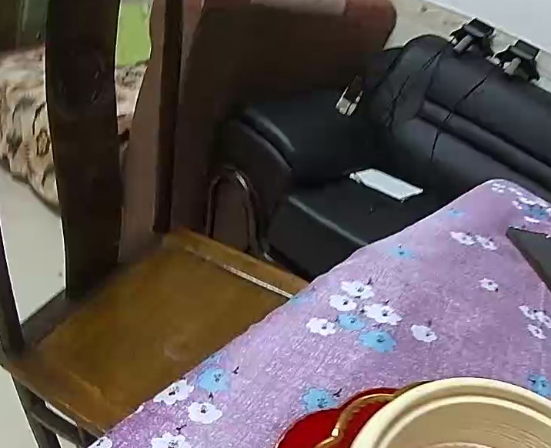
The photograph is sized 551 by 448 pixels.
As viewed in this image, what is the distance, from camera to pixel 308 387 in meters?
0.279

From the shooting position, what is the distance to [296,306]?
0.349 metres

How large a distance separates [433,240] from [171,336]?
1.311 feet

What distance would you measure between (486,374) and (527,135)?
127.3cm

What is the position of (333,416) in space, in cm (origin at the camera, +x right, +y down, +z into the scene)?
(2.7, 9.3, 21.6)

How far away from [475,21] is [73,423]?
170.7 centimetres

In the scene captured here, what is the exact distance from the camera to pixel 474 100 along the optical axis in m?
1.436

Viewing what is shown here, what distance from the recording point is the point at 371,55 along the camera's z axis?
67.49 inches

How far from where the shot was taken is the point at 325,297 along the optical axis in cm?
35.9

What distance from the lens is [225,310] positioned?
0.734 m

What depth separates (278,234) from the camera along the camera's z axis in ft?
4.335

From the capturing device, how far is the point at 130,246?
828mm

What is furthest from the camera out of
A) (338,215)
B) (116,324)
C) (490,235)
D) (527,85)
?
(527,85)

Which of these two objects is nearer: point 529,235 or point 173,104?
point 529,235

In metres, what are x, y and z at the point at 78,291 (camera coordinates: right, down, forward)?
(-0.313, 0.086, 0.699)

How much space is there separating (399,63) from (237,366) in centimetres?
151.5

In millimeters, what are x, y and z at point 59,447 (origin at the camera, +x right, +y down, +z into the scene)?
(-408, 355, 717)

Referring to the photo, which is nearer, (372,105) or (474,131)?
(474,131)

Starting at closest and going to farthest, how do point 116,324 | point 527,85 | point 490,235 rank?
point 490,235 < point 116,324 < point 527,85

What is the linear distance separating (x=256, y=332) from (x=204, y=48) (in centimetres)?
101.7

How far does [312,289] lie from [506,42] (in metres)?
1.567

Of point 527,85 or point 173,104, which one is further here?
point 527,85

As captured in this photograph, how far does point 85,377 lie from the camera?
578 millimetres
